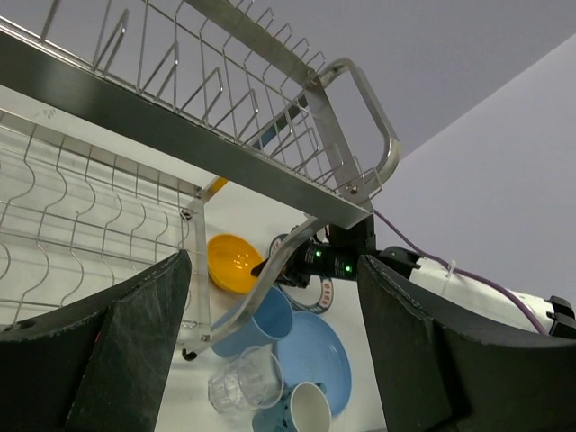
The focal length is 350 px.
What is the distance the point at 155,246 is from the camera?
594 millimetres

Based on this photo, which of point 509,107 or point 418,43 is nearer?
point 418,43

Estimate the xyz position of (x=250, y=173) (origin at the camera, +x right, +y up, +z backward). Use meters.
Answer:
(-0.027, 0.033, -0.262)

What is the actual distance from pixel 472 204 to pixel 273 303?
2.167 ft

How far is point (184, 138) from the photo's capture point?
0.737 feet

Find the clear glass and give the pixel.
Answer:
[241,382]

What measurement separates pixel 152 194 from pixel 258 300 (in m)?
0.319

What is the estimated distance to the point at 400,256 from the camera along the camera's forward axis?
53.1 centimetres

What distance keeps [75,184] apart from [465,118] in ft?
3.298

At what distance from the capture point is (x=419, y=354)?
8.1 centimetres

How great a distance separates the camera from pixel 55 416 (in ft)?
0.223

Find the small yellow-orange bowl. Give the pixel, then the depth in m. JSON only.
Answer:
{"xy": [229, 263], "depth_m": 0.665}

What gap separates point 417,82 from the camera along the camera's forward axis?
0.897 metres

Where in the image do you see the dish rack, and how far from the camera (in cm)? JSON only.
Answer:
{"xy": [225, 153], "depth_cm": 24.1}

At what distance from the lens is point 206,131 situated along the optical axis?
0.731 feet

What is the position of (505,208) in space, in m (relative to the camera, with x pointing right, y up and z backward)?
(0.546, 0.025, -0.871)

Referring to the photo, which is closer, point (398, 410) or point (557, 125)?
point (398, 410)

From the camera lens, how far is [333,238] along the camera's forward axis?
581 mm

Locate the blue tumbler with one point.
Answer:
(261,324)

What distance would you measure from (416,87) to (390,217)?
1.277 ft

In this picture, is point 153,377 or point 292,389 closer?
point 153,377
